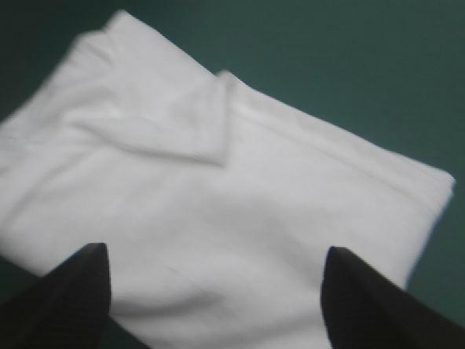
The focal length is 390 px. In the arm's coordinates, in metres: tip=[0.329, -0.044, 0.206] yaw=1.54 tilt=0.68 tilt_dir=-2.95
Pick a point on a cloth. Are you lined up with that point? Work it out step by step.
Cloth: pixel (217, 192)
Going straight down, the gripper lands at: (249, 281)
Gap right in the picture: about -0.021 m
Gap up in the picture: about 0.057 m
Picture right, in the arm's axes = (cos(yaw), sin(yaw)) = (cos(1.54), sin(1.54)) = (0.031, 1.000)
Picture up, in the arm's axes = (-sin(yaw), cos(yaw)) = (-1.000, 0.031)
Move = gap right * picture right + gap up * picture up = -0.021 * (0.031, 1.000) + 0.057 * (-1.000, 0.031) = (-0.058, -0.019) m
Target = tip + move = (0.329, -0.044) + (-0.058, -0.019) = (0.271, -0.063) m
Length of the move = sqrt((-0.058)^2 + (-0.019)^2) = 0.061 m
Lined up (within 0.02 m)? 0.061 >= 0.02, so no
